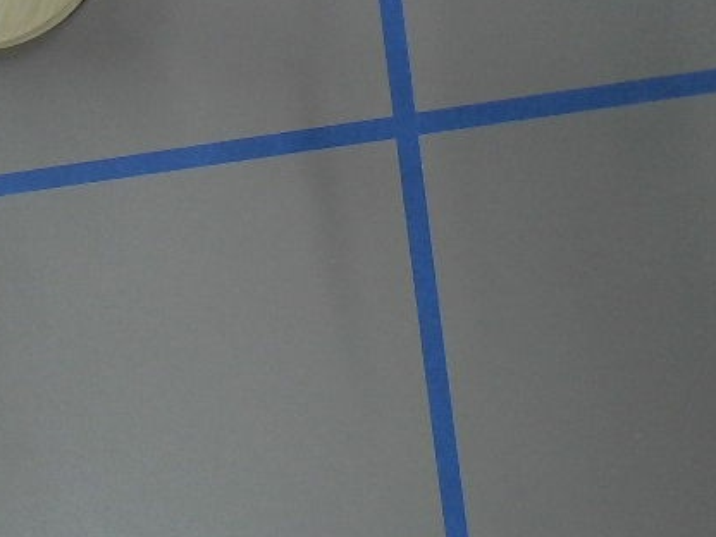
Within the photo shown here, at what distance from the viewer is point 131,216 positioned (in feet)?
1.21

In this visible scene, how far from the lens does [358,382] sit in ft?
1.19

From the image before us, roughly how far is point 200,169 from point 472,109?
12.5cm

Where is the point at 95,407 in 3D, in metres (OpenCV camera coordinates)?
(-0.124, 0.066, 0.370)

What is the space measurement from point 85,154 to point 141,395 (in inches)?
4.56

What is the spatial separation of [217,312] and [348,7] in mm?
149

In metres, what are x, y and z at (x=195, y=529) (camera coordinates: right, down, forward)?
(-0.076, 0.123, 0.368)

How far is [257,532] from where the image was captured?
0.37 meters

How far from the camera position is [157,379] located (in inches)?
14.50

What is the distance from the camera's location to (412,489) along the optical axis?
1.190 feet

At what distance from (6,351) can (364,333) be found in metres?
0.17

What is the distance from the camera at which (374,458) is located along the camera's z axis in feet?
1.19

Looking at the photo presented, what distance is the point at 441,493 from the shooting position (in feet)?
1.19

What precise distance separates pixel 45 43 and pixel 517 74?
216mm

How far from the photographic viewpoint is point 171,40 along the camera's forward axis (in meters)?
0.37

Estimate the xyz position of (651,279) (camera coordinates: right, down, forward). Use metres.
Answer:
(0.127, 0.005, 0.356)

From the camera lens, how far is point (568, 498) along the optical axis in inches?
14.15

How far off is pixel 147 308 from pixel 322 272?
84 mm
